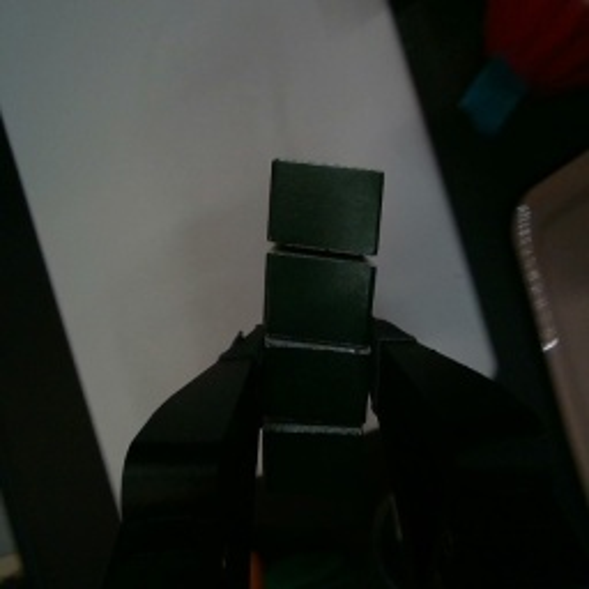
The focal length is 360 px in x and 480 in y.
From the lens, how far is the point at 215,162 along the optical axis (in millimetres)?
234

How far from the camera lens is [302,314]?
0.12 metres

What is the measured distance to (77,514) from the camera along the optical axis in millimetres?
301

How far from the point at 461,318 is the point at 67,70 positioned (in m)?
0.30

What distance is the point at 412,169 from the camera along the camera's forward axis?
20.2 cm

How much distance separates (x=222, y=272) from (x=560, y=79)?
199mm

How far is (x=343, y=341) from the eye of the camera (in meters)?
0.12

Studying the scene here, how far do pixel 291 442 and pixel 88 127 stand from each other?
9.47 inches

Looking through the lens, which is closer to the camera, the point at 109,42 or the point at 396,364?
the point at 396,364

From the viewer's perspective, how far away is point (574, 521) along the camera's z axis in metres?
0.20

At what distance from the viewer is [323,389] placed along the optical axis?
0.12m

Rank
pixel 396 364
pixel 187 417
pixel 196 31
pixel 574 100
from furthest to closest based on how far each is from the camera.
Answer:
pixel 196 31
pixel 574 100
pixel 396 364
pixel 187 417

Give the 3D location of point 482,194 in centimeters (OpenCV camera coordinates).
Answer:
(10.1, -4.1, 19.5)

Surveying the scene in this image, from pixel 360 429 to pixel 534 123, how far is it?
158 millimetres

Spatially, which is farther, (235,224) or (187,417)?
(235,224)

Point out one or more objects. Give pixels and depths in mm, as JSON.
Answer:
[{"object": "sushi roll", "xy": [320, 274], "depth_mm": 116}]

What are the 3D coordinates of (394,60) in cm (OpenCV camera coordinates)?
(5.5, -9.8, 19.9)

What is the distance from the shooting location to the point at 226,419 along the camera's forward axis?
0.08 metres
